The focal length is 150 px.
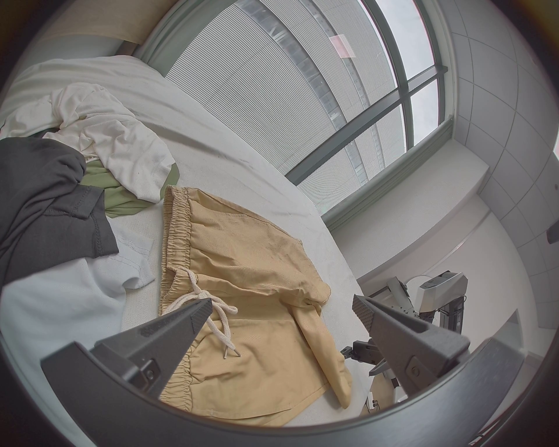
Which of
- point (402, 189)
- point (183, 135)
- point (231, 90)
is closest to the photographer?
point (183, 135)

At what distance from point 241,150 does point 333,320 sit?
82.8cm

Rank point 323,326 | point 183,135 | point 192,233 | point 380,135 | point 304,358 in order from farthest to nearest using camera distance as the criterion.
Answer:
point 380,135, point 183,135, point 323,326, point 304,358, point 192,233

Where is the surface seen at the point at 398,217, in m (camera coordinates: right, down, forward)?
(1.554, -0.078, 1.662)

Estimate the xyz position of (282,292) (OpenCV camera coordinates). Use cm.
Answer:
(0.5, 11.5, 24.1)

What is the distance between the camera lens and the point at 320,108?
1070mm

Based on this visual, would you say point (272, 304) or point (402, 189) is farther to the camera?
point (402, 189)

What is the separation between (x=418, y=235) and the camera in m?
1.463

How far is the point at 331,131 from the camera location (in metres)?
1.259

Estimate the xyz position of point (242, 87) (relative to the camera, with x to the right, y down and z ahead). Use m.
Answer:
(-0.252, -0.937, 0.794)

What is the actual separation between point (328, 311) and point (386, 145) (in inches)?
75.77

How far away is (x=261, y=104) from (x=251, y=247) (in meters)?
1.113

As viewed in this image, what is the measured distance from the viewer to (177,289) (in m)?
0.136

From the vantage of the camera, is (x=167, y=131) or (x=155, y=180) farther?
(x=167, y=131)

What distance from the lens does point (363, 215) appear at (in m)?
1.944

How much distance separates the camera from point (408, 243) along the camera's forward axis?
1.525 metres

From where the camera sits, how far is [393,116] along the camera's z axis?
1.172 metres

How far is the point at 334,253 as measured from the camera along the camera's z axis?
980mm

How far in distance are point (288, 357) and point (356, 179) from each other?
1913 millimetres

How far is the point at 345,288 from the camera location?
2.248ft

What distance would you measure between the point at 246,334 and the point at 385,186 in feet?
7.184

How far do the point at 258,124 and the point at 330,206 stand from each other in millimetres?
1303

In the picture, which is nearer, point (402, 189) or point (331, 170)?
point (331, 170)
